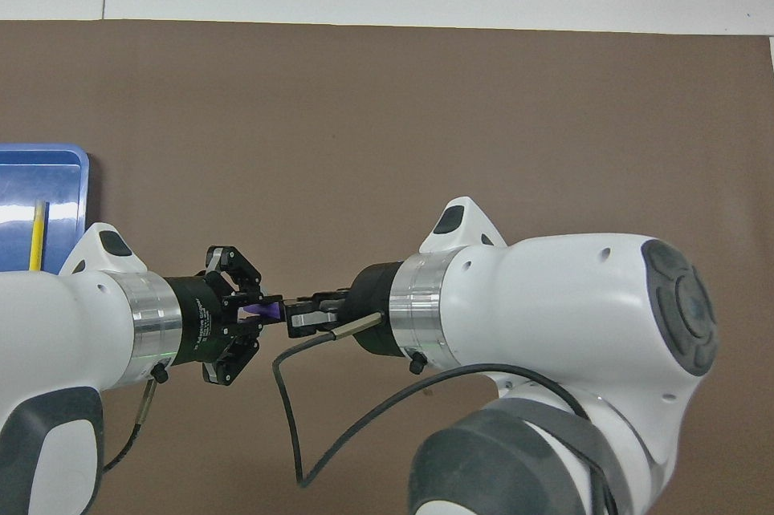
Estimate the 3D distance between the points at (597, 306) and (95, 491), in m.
0.33
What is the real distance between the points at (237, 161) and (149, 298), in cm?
51.8
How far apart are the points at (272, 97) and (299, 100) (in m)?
0.04
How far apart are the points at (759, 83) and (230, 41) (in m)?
0.90
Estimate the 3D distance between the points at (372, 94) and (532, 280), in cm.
67.2
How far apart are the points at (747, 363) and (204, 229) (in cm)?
87.9
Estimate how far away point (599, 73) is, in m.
0.93
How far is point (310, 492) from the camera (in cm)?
82.1
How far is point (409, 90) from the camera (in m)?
0.93
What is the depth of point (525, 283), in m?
0.31
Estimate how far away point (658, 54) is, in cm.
93.5
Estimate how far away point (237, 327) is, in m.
0.53
